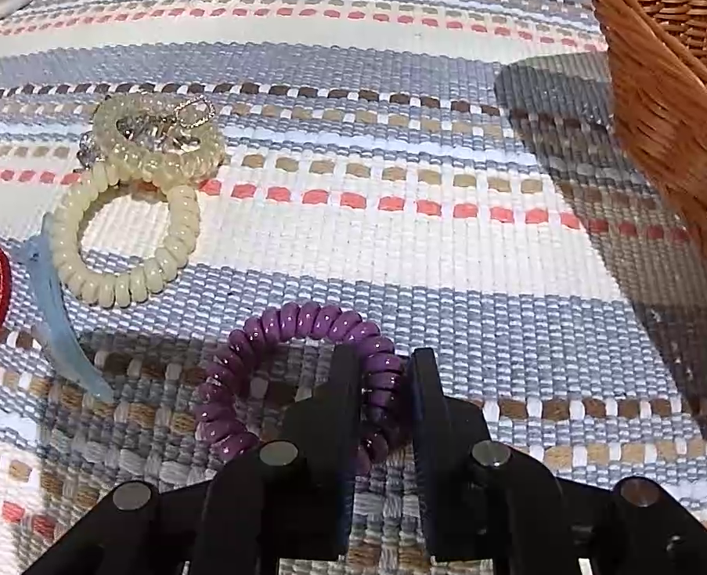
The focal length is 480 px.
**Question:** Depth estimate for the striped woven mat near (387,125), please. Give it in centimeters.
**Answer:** The camera is 18.2 cm from the striped woven mat near (387,125).

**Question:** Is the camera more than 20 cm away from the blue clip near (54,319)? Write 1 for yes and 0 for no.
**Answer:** 0

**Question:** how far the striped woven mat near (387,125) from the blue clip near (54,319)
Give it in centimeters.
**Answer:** ~14.2 cm

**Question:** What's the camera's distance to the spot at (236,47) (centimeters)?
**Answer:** Depth: 20.9 cm.

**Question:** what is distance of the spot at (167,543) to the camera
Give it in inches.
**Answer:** Roughly 2.7 in from the viewpoint.

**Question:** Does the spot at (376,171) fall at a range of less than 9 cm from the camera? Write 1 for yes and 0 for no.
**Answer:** 0

